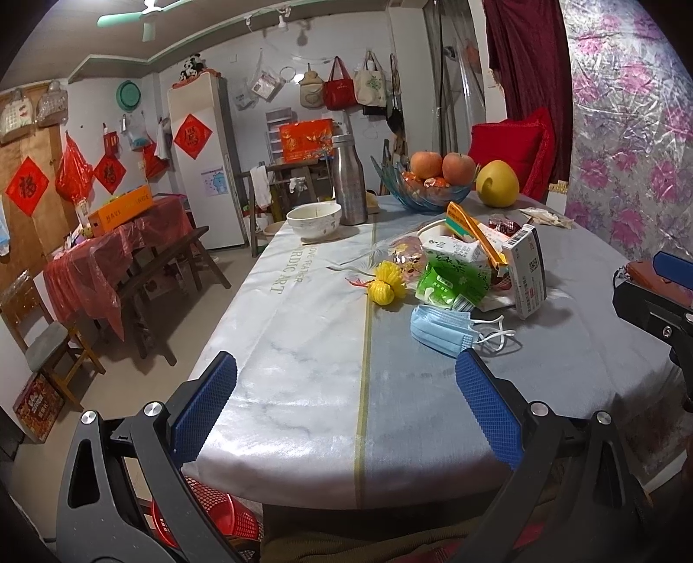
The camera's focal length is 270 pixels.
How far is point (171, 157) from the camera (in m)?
2.15
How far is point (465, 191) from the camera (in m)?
0.58
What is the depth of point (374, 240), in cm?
51.8
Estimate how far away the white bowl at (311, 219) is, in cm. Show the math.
True size ~ 10.5 cm
Edges: (288, 223), (340, 218)
Size in the image = sqrt((340 - 288)**2 + (223 - 218)**2) = 52 px
Depth = focal length * true size / size in the image = 270 * 10.5 / 52 = 54.5 cm
